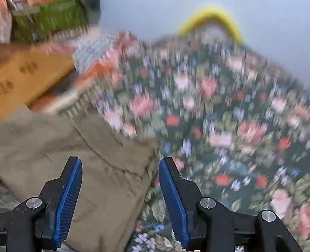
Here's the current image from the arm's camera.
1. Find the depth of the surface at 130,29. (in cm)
146.1 cm
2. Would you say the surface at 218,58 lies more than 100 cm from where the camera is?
no
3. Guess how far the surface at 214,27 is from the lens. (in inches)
48.0 in
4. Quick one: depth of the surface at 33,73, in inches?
25.1 in
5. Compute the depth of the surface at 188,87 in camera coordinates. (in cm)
51.1 cm
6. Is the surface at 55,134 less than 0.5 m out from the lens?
yes
